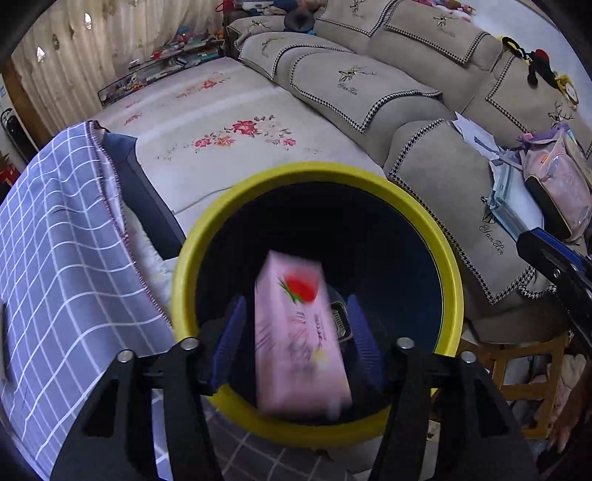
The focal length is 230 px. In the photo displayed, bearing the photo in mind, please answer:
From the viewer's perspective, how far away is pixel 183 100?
3.680 feet

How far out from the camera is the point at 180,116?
1.026 meters

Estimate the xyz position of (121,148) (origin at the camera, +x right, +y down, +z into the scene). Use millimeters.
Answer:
(-270, -150, 257)

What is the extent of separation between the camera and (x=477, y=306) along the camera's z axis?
2.051ft

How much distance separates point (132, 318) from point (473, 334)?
1102mm

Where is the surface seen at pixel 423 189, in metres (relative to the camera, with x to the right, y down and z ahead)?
(0.430, -0.179, 0.656)

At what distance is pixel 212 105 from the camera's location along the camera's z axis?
3.516 ft

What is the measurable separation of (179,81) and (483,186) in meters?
2.022

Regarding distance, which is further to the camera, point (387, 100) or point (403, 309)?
point (387, 100)

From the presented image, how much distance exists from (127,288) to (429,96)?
119.2cm

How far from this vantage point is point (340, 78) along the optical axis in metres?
0.767

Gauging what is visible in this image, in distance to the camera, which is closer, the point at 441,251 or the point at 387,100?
the point at 441,251

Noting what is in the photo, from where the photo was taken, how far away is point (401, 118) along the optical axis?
671mm

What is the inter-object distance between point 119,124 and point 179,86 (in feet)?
1.723

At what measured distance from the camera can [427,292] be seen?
0.614 feet

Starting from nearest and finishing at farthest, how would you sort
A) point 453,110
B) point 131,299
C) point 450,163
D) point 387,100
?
point 131,299 → point 450,163 → point 387,100 → point 453,110

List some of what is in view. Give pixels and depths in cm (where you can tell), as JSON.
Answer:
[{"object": "beige sofa", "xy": [426, 167], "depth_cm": 61.6}, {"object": "floral mat", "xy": [222, 130], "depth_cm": 94.9}, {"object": "wooden stool", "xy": [518, 370]}, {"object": "pink strawberry milk carton", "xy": [296, 333]}, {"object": "grey checked cloth", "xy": [56, 259]}]

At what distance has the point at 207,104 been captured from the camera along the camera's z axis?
42.37 inches
